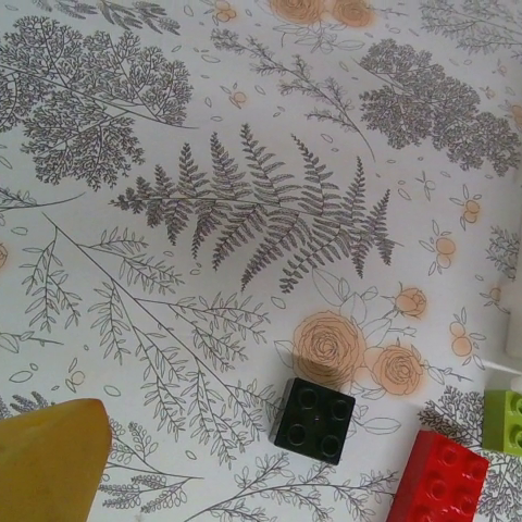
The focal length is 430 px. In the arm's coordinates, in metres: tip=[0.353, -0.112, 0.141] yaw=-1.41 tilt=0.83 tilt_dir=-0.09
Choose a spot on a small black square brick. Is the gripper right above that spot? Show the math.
Small black square brick: at (315, 419)
Going straight down, the gripper lands at: (251, 415)
Error right in the image ≈ 0.027 m
Error up in the image ≈ -0.002 m
Image right, in the arm's axes = (cos(yaw), sin(yaw)) = (cos(-1.41), sin(-1.41)) = (0.160, -0.987)
Image up, in the arm's axes = (-sin(yaw), cos(yaw)) = (0.987, 0.160)
Move = error right · image right + error up · image up = 0.027 · (0.160, -0.987) + (-0.002) · (0.987, 0.160) = (0.002, -0.027) m
New position = tip + move = (0.353, -0.112) + (0.002, -0.027) = (0.355, -0.139) m
Distance to move = √(0.002² + (-0.027)²) = 0.027 m
Lined up (within 0.02 m)? 0.027 ≥ 0.02, so no
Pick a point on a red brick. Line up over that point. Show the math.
Red brick: at (438, 484)
Going straight down, the gripper lands at: (251, 415)
Error right in the image ≈ 0.087 m
Error up in the image ≈ -0.032 m
Image right, in the arm's axes = (cos(yaw), sin(yaw)) = (cos(-1.41), sin(-1.41)) = (0.160, -0.987)
Image up, in the arm's axes = (-sin(yaw), cos(yaw)) = (0.987, 0.160)
Move = error right · image right + error up · image up = 0.087 · (0.160, -0.987) + (-0.032) · (0.987, 0.160) = (-0.018, -0.091) m
New position = tip + move = (0.353, -0.112) + (-0.018, -0.091) = (0.335, -0.203) m
Distance to move = √((-0.018)² + (-0.091)²) = 0.093 m
Lined up before moving (within 0.02 m)? 0.093 ≥ 0.02, so no
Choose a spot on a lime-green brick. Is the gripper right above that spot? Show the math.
Lime-green brick: at (507, 419)
Going straight down, the gripper lands at: (251, 415)
Error right in the image ≈ 0.130 m
Error up in the image ≈ -0.004 m
Image right, in the arm's axes = (cos(yaw), sin(yaw)) = (cos(-1.41), sin(-1.41)) = (0.160, -0.987)
Image up, in the arm's axes = (-sin(yaw), cos(yaw)) = (0.987, 0.160)
Move = error right · image right + error up · image up = 0.130 · (0.160, -0.987) + (-0.004) · (0.987, 0.160) = (0.017, -0.129) m
New position = tip + move = (0.353, -0.112) + (0.017, -0.129) = (0.370, -0.241) m
Distance to move = √(0.017² + (-0.129)²) = 0.130 m
Lined up (within 0.02 m)? 0.130 ≥ 0.02, so no
